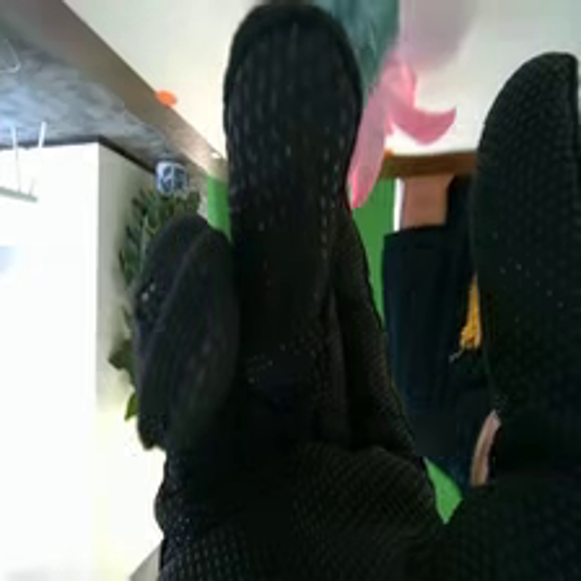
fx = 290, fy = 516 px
Prompt: How far from the camera would you say the spot at (45, 320) is?
A: 135 cm
B: 247 cm
Response: B

Prompt: Next, the distance between the spot at (66, 356) and the spot at (102, 284).
A: 65 cm
B: 32 cm
C: 45 cm
D: 93 cm
Response: C

Prompt: Give an estimate of the distance between the spot at (76, 470) and the spot at (66, 226).
A: 329 cm
B: 164 cm
C: 232 cm
D: 116 cm
Response: D

Prompt: Are the camera and the spot at (76, 470) less than 100 cm apart?
A: Yes
B: No
Response: B

Prompt: How far does the camera sit from the spot at (97, 462)?
A: 550 cm
B: 116 cm
C: 252 cm
Response: C

